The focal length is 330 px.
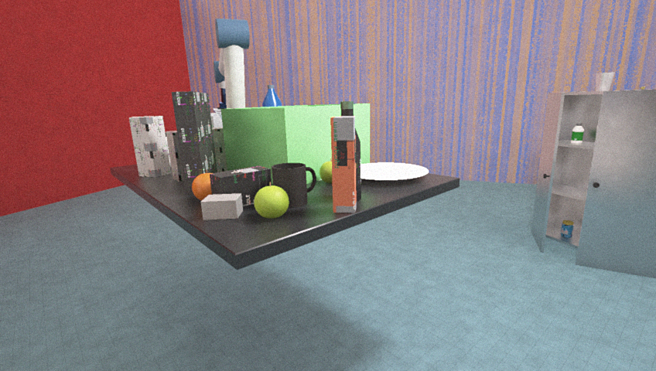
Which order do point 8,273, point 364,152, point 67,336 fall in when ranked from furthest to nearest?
point 8,273 → point 67,336 → point 364,152

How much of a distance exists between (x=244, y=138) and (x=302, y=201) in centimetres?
36.5

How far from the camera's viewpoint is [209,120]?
1.02 metres

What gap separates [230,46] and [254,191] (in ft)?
2.25

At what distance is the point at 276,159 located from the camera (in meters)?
0.94

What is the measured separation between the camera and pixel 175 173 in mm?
1074

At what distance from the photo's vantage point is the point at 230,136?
41.92 inches

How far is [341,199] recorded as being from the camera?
70.8cm

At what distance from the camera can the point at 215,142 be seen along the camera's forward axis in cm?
111.9

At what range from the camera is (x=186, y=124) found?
2.811 ft

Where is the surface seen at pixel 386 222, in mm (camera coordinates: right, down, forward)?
(450, 283, 2577)

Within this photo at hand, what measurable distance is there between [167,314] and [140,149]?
32.22 inches

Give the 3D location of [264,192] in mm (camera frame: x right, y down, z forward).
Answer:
(-128, 15, 670)

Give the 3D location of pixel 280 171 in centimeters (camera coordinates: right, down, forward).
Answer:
(-10.5, -3.2, 74.2)

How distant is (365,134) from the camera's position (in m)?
1.17

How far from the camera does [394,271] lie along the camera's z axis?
1836mm

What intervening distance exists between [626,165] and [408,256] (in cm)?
117.1

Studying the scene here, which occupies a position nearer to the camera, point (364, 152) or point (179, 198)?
point (179, 198)

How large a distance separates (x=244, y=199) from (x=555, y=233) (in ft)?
7.37

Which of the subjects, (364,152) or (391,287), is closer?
(364,152)

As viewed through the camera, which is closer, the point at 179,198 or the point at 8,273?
the point at 179,198

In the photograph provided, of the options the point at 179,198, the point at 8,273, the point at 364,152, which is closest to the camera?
the point at 179,198

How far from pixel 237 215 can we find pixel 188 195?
27.4 cm
